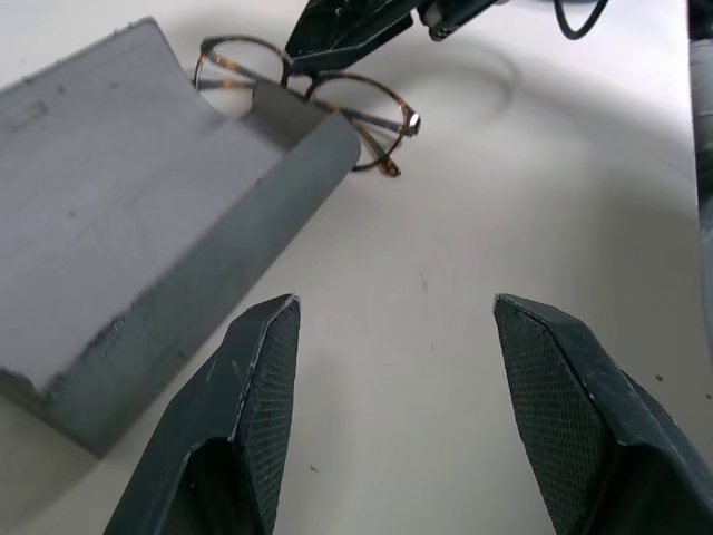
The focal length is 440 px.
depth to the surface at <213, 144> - 222mm
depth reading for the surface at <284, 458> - 82mm
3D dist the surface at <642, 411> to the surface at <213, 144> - 213mm
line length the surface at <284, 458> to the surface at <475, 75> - 308mm
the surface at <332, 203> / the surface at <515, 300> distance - 137mm
